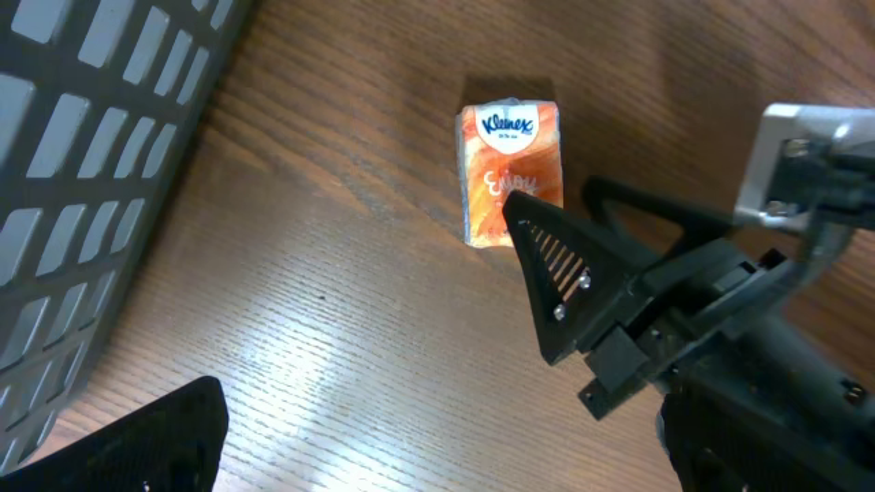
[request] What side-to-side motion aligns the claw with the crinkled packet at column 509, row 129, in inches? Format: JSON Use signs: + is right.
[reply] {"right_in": 1.4}
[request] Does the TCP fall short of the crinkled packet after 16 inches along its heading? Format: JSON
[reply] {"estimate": false}
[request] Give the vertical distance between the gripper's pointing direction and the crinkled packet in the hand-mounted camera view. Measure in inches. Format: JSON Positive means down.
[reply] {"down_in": -1.0}
